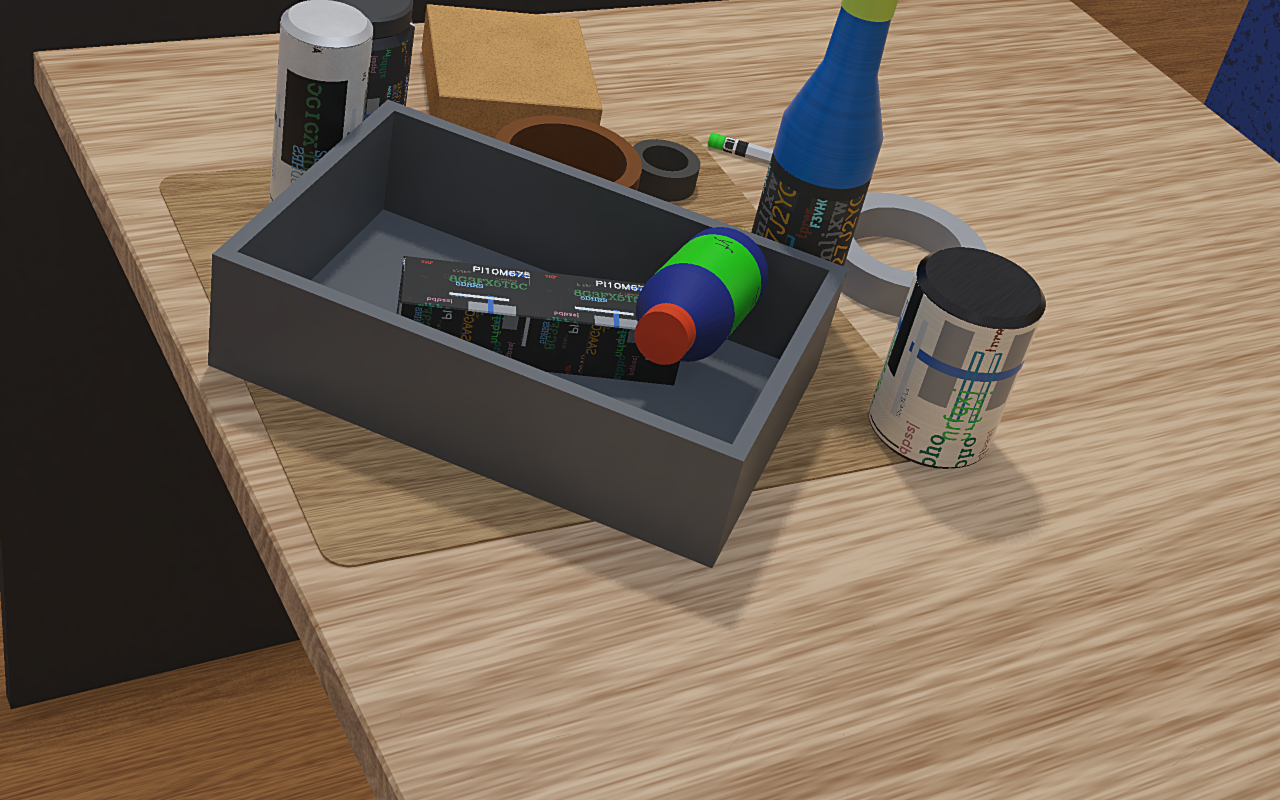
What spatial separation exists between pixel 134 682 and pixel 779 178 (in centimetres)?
112.5

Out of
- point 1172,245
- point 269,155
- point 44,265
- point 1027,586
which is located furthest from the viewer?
point 44,265

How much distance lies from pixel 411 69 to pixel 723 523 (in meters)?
0.517

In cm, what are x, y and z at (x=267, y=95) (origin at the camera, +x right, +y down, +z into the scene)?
(-25.4, -20.8, 120.3)

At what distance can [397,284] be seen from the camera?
105.6cm

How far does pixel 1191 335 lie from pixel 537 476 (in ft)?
1.647

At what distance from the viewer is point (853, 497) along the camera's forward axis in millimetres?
988

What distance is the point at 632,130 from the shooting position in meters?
1.257

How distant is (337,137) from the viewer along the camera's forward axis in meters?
1.044

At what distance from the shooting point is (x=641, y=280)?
107.3 centimetres

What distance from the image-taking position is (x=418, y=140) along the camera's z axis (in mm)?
1076

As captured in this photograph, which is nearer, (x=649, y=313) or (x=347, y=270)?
(x=649, y=313)

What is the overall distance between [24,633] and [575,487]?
102.7 centimetres

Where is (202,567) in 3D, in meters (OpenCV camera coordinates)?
(-0.449, 0.172, 1.811)

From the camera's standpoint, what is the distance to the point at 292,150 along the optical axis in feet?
3.442

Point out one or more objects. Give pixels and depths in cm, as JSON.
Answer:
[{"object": "box", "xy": [533, 317], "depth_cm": 99.1}, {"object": "can", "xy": [955, 357], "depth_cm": 96.6}]

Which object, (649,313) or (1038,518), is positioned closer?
(649,313)

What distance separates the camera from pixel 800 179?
1.016 m
